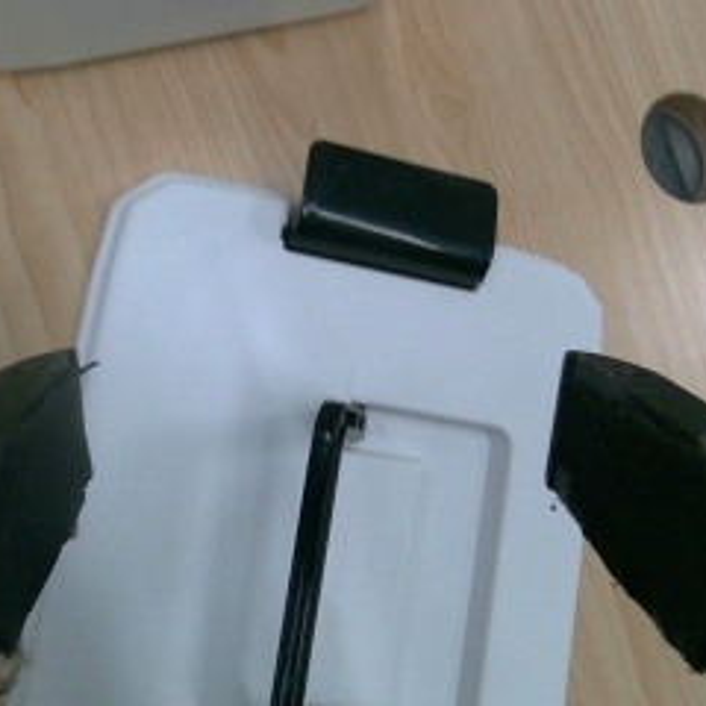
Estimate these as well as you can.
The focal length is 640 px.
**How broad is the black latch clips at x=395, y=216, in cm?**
3.6 centimeters

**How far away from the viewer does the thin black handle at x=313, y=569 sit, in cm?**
17.6 centimeters

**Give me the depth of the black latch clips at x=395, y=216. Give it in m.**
0.201 meters

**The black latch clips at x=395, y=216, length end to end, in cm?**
6.4 centimeters

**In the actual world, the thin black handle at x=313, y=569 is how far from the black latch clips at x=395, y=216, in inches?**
4.3 inches

